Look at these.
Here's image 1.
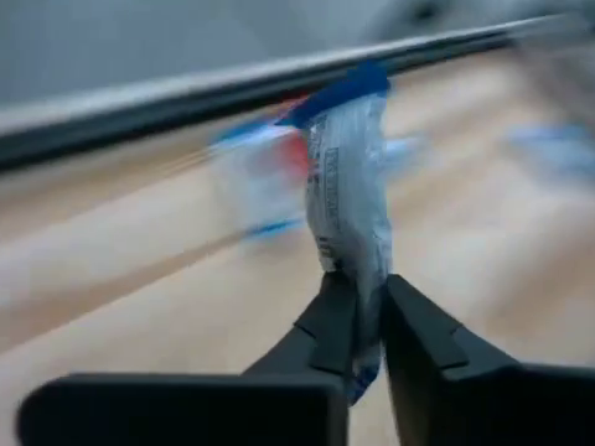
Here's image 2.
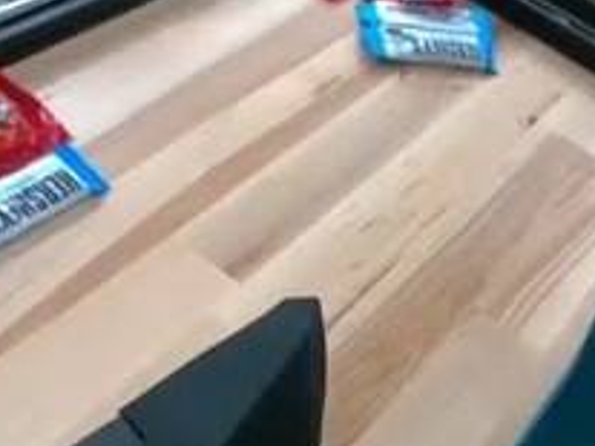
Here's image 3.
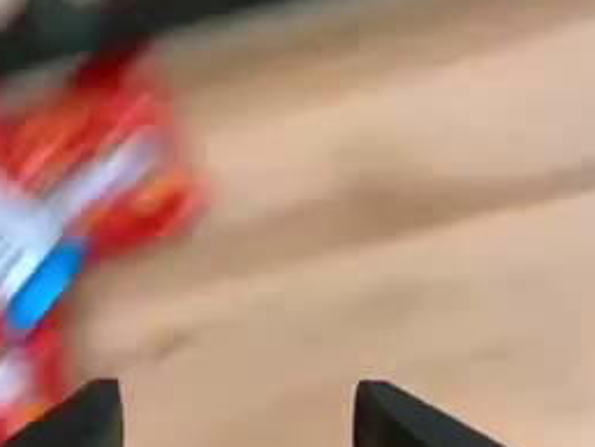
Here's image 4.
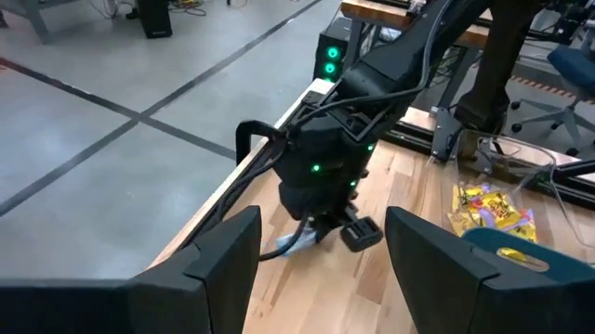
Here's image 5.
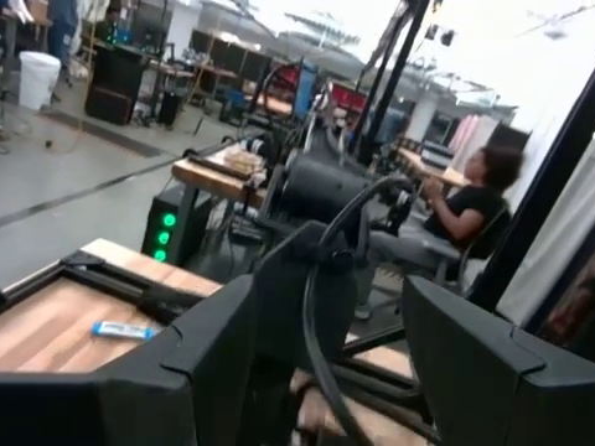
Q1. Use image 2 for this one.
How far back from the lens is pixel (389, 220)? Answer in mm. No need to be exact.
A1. 506

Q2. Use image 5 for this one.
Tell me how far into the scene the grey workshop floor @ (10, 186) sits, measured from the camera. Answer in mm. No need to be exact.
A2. 2965

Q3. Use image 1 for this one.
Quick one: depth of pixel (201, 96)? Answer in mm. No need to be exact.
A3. 309

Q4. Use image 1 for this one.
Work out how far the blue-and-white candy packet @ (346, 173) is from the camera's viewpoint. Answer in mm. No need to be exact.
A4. 99

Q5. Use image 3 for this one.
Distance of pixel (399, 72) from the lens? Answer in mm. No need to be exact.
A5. 293

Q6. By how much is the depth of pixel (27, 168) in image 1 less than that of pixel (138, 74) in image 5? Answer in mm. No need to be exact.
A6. 4966

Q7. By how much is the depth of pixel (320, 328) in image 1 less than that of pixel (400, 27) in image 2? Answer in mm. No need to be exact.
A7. 551

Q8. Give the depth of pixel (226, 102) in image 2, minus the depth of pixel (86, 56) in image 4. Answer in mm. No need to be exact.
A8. -2046

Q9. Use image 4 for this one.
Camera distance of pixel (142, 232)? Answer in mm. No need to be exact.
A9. 1428

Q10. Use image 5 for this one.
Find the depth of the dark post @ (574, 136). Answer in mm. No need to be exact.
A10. 598

